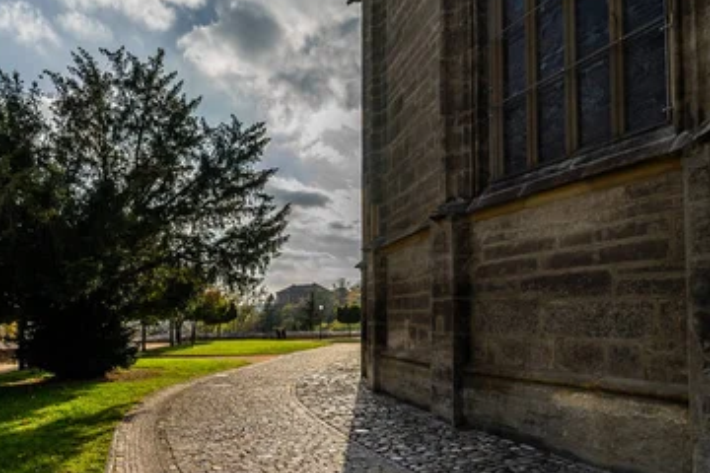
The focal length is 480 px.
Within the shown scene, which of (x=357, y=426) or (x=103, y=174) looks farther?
(x=103, y=174)

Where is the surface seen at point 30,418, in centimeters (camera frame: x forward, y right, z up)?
(730, -572, -321)

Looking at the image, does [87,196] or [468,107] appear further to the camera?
[87,196]

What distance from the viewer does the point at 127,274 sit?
1333cm

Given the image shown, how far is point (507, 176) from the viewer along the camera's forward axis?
765 cm

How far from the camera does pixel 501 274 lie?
7.17m

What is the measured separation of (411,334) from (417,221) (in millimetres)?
2147

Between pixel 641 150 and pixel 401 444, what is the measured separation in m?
4.25

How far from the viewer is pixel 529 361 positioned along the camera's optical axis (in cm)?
660

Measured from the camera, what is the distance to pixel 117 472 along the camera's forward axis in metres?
4.81

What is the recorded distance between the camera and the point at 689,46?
17.9 feet

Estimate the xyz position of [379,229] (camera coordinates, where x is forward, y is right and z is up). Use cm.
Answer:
(1151, 44, 10)

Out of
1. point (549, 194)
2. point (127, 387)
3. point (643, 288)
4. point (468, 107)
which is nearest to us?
point (643, 288)

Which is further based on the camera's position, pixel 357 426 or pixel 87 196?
pixel 87 196

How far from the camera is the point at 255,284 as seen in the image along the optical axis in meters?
15.2

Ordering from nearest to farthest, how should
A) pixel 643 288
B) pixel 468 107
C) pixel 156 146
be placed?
pixel 643 288 → pixel 468 107 → pixel 156 146

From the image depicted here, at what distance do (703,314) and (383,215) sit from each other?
23.4 feet

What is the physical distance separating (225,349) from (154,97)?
55.8ft

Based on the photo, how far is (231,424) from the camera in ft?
24.0

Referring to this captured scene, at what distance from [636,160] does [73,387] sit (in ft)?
40.7

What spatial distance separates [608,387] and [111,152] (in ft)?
43.5

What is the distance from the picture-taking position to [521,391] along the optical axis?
6.64m

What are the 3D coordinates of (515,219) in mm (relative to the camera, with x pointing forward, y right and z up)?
(7047, 2042, 173)
